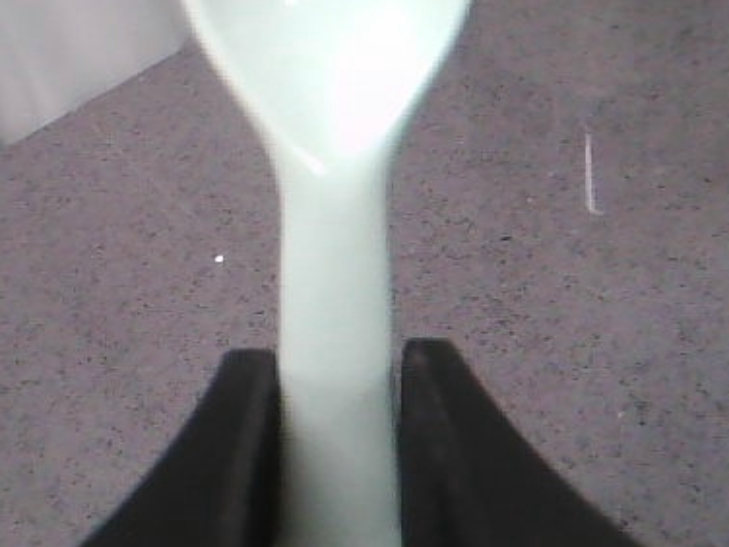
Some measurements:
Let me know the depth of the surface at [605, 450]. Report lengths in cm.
In camera coordinates, the surface at [605, 450] has a depth of 47.4 cm.
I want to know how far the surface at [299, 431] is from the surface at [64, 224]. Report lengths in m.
The straight-line distance between the surface at [299, 431] and the surface at [64, 224] is 0.600 m.
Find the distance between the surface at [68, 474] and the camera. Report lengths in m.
The surface at [68, 474] sits 0.516 m from the camera.
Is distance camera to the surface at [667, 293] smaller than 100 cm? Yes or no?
Yes.
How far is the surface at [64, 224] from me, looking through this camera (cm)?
From where the picture was taken, the surface at [64, 224] is about 65.9 cm away.
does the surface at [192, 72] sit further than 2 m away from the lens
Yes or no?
No.
